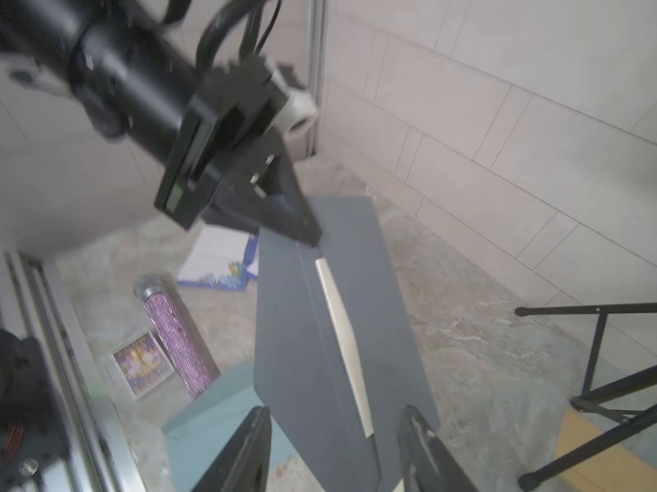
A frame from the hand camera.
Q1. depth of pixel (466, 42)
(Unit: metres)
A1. I'd estimate 0.499 metres.

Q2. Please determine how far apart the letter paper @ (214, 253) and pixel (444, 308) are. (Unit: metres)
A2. Looks like 0.489 metres.

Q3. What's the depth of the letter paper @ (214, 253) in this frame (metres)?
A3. Estimated at 0.575 metres.

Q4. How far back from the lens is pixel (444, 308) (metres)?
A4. About 0.568 metres from the camera.

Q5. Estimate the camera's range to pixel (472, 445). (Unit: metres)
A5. Estimated at 0.410 metres.

